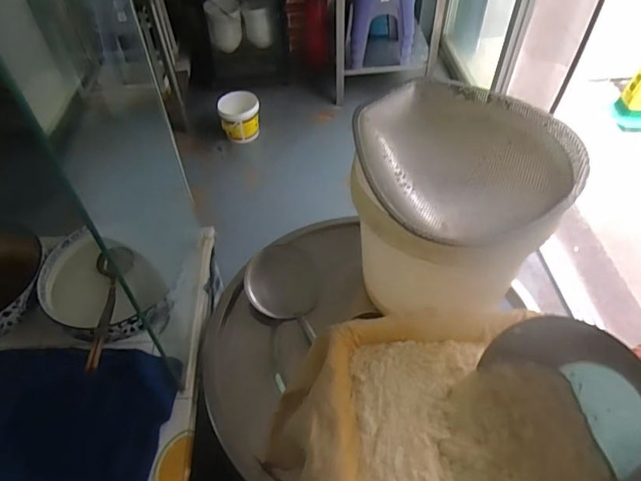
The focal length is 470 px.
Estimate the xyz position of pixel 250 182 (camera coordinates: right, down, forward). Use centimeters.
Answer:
(-32.9, -27.1, 219.8)

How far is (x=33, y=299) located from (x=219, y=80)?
5.951ft

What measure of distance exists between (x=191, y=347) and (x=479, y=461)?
1.477 feet

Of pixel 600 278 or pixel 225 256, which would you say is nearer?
pixel 600 278

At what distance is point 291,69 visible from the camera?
2.446m

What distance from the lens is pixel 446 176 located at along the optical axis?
0.650 m

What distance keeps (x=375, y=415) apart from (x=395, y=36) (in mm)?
1983

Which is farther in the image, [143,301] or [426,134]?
[143,301]

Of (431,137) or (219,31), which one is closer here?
(431,137)

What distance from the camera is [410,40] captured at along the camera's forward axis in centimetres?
213.2

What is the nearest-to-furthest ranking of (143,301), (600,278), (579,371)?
(579,371)
(143,301)
(600,278)

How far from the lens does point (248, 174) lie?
86.51 inches

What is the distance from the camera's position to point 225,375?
73.7 centimetres

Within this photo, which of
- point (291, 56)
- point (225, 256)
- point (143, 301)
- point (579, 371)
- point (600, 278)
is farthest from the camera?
point (291, 56)

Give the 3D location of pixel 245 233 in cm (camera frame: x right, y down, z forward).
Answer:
(-35.0, -3.0, 217.1)

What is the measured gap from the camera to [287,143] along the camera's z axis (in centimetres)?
224.7

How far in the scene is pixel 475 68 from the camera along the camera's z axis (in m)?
2.501

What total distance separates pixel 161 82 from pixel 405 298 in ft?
5.831

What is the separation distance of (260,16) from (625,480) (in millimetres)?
2267

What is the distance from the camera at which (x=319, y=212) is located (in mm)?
2259

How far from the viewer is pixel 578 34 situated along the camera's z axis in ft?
5.505

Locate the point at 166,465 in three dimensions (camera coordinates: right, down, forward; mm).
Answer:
(-214, 312, 641)

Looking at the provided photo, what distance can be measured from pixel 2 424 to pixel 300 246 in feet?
1.760
